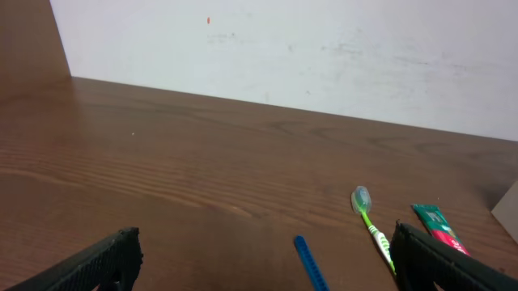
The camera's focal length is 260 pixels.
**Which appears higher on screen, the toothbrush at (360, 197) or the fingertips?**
The toothbrush at (360, 197).

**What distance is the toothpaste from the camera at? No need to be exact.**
34 cm.

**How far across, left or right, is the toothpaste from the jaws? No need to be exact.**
Right: 22 cm.

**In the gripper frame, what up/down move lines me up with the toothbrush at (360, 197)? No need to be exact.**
Down: 14 cm.

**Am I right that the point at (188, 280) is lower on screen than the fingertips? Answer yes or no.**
Yes.

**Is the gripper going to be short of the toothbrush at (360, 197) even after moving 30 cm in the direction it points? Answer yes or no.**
No.

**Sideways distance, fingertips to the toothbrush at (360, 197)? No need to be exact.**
Right: 13 cm.

